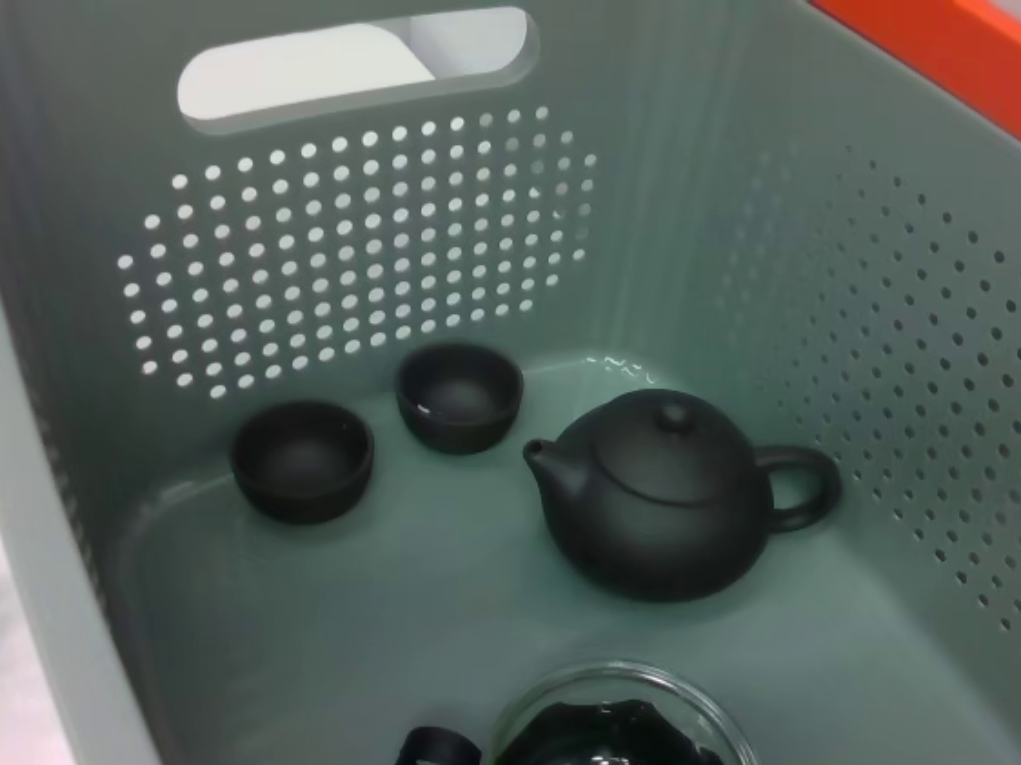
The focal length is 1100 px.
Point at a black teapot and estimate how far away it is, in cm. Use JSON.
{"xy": [656, 489], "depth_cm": 36.6}
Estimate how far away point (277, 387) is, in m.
0.395
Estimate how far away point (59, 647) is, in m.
0.174
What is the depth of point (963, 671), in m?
0.381
